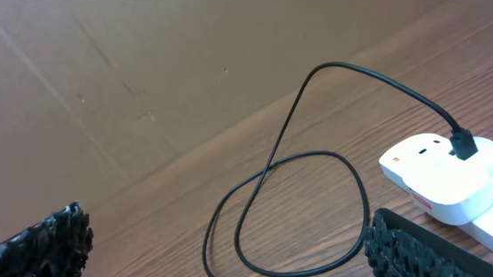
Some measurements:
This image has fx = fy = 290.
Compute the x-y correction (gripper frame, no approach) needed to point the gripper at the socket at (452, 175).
right 165 mm / down 59 mm
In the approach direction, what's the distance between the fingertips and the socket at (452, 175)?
106 mm
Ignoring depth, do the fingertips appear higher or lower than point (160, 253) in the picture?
higher
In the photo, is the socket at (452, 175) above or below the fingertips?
above
